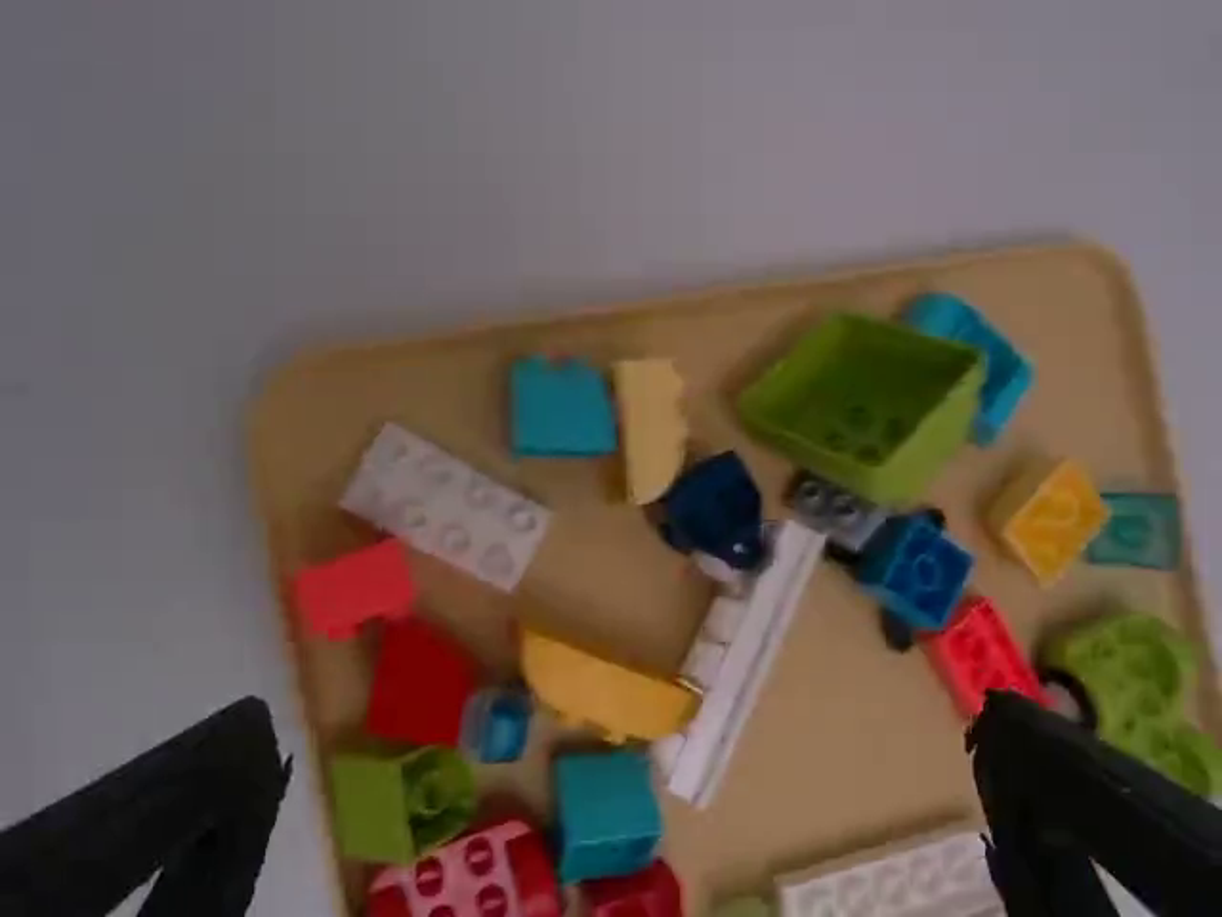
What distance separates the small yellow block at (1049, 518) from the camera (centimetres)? 30.7
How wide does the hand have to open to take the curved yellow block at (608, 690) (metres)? 0.022
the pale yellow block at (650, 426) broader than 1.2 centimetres yes
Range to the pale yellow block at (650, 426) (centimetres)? 25.3
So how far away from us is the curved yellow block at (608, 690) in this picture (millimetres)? 239
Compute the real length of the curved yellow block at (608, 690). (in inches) 2.3
